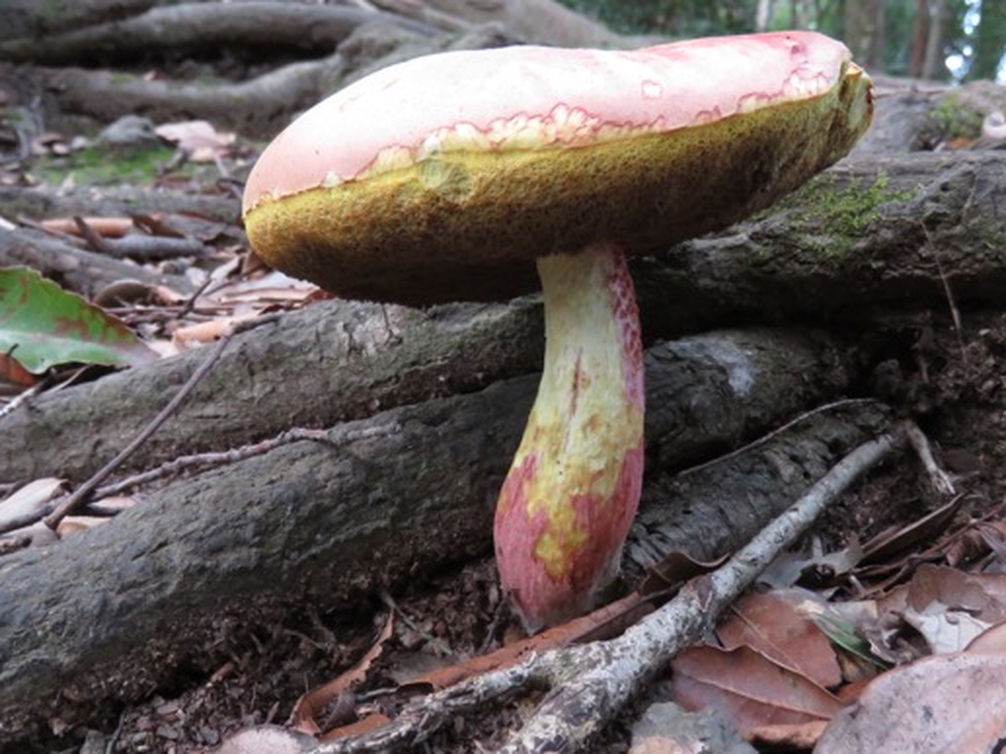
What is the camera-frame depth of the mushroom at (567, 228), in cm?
15.1
